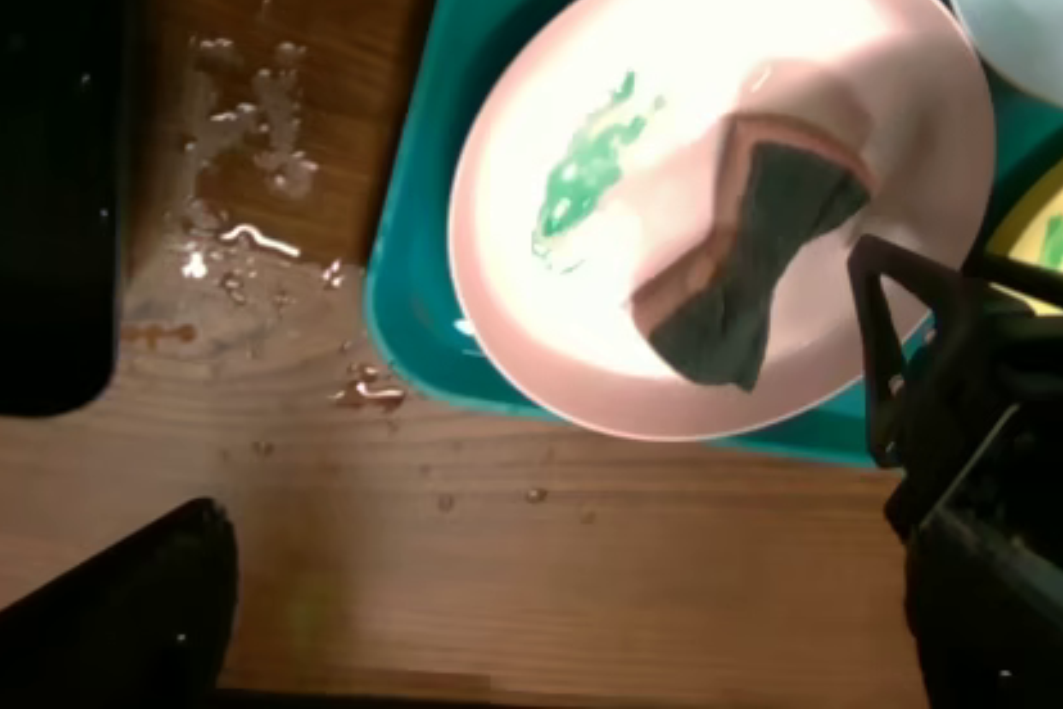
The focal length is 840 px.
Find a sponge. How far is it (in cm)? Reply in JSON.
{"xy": [792, 181], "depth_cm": 26.6}
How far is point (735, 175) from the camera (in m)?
0.275
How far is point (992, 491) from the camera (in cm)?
22.3
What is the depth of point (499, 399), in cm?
31.1
